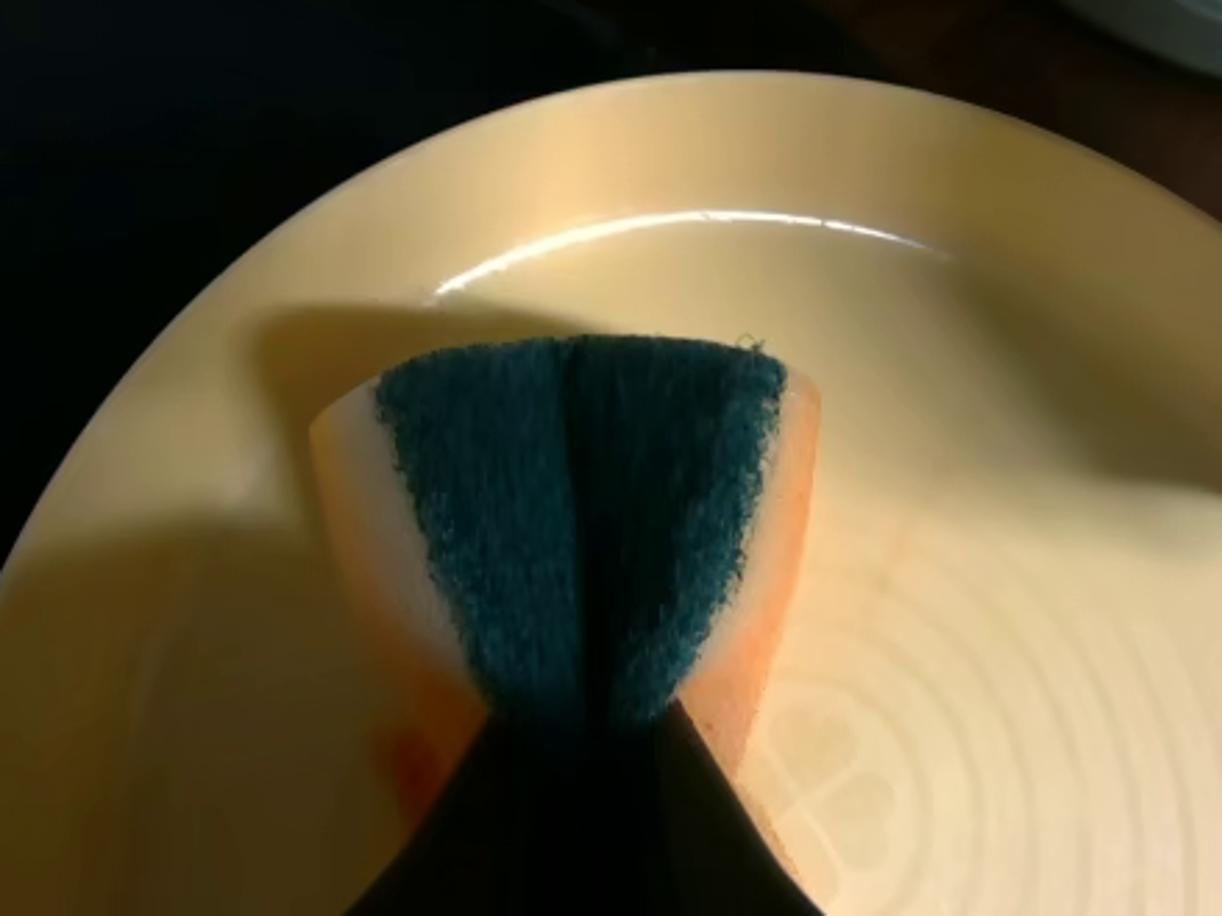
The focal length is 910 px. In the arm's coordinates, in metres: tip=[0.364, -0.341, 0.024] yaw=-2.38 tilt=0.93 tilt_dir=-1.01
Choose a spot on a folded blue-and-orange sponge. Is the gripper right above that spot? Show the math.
Folded blue-and-orange sponge: pixel (577, 541)
Where the gripper would land: (573, 736)
Gap right in the picture ≈ -0.005 m
Gap up in the picture ≈ 0.015 m
Picture right, in the arm's axes = (cos(yaw), sin(yaw)) = (cos(-2.38), sin(-2.38)) = (-0.724, -0.690)
Picture up, in the arm's axes = (-sin(yaw), cos(yaw)) = (0.690, -0.724)
Move = gap right × picture right + gap up × picture up = -0.005 × (-0.724, -0.690) + 0.015 × (0.690, -0.724) = (0.014, -0.007) m
Target = tip + move = (0.364, -0.341) + (0.014, -0.007) = (0.378, -0.348) m
Length of the move = √(0.014² + (-0.007)²) = 0.016 m
Lined up (within 0.02 m)? 0.016 < 0.02, so yes
